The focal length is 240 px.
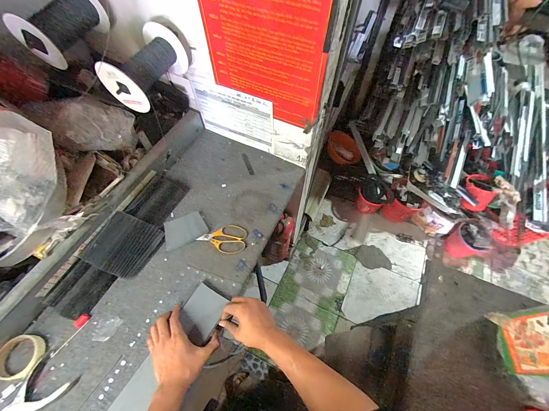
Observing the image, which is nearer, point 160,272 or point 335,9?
point 335,9

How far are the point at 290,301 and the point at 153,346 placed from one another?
1.02m

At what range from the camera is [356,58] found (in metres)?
1.40

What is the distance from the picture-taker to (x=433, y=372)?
1.532 ft

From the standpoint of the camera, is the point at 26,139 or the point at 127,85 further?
the point at 127,85

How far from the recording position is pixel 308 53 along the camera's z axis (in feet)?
1.69

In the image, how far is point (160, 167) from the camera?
2.512 ft

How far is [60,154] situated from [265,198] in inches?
19.74

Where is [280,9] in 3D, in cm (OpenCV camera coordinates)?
(1.2, -38.6, 47.5)

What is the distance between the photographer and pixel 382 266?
1.54 metres

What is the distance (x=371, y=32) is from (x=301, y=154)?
106.0cm

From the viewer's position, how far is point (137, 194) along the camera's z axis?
2.368 feet

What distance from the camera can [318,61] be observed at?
521mm

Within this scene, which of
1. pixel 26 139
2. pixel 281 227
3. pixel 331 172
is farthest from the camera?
pixel 331 172

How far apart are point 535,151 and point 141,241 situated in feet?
7.03

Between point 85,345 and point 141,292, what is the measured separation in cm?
15.6

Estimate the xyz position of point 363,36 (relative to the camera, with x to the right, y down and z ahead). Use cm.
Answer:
(49.3, -94.0, 134.1)

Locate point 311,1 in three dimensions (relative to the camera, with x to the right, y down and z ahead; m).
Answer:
(0.069, -0.377, 0.445)

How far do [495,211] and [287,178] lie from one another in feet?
4.98

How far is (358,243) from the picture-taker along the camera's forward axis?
5.339 feet

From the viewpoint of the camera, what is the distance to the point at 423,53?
1107mm

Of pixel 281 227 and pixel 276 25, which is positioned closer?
pixel 276 25

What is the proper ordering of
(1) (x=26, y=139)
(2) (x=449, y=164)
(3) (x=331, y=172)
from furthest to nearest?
(3) (x=331, y=172), (2) (x=449, y=164), (1) (x=26, y=139)
